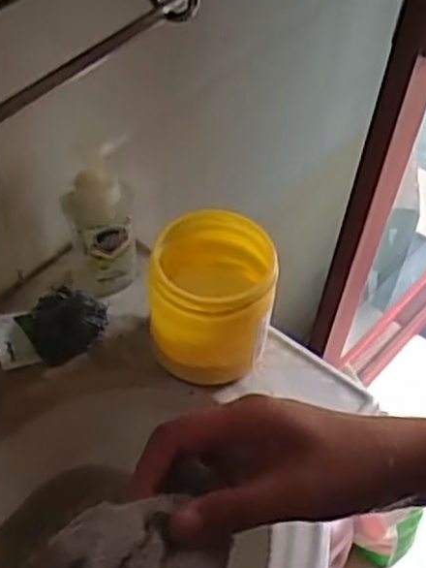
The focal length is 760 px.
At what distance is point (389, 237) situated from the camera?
1.68 meters

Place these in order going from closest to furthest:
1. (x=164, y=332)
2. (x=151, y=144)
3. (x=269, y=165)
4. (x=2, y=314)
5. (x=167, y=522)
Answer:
(x=167, y=522) → (x=164, y=332) → (x=2, y=314) → (x=151, y=144) → (x=269, y=165)

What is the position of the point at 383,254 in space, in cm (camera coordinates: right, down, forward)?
(36.6, -5.9, 171.2)

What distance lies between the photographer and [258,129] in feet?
4.16

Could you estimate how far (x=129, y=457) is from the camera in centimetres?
75.0

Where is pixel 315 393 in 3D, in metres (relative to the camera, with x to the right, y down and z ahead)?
(0.096, 0.104, 0.723)

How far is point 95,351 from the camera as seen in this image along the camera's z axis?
2.382 feet

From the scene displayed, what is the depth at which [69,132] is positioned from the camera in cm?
68.6

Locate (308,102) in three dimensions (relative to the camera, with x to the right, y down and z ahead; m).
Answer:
(0.144, -0.276, 1.234)

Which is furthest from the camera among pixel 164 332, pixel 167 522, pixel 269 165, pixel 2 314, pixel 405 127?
pixel 269 165

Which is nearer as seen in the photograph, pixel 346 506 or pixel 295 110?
pixel 346 506

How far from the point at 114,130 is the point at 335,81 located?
1.107 feet

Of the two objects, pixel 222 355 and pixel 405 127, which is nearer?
pixel 222 355

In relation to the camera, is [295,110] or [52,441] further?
[295,110]

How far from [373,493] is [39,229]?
0.50 meters

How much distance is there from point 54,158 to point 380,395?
120.1cm

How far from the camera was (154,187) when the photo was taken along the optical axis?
1339 millimetres

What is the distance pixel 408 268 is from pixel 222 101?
2.438 ft

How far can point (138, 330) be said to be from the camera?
75.6cm

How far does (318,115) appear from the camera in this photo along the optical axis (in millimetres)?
1269

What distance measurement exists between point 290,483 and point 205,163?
3.413 feet

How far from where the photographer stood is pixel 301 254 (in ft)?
5.16

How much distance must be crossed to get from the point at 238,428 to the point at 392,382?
144.6 centimetres
